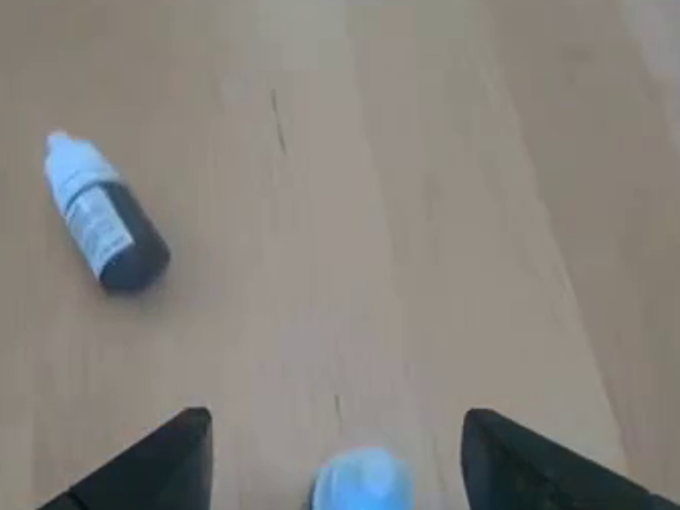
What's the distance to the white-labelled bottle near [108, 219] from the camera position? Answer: It's roughly 15.8 centimeters from the lens.
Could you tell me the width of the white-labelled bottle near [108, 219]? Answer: The white-labelled bottle near [108, 219]: about 1.7 centimeters.
